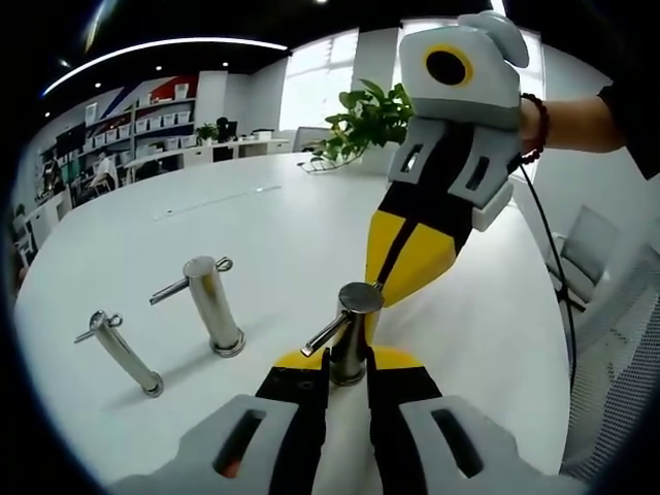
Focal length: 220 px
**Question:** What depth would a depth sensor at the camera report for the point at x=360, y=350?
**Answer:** The camera is separated from the point at x=360, y=350 by 9.9 cm.

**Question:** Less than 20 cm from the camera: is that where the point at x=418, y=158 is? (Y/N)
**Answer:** Y

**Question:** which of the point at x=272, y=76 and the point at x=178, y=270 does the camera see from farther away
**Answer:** Comparing how far the point at x=272, y=76 and the point at x=178, y=270 are from the camera, the farther is the point at x=272, y=76.

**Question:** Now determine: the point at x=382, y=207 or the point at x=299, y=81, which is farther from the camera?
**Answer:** As for the point at x=382, y=207 and the point at x=299, y=81, the farther away is the point at x=299, y=81.

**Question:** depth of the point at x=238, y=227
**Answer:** The point at x=238, y=227 sits 27.4 cm from the camera.

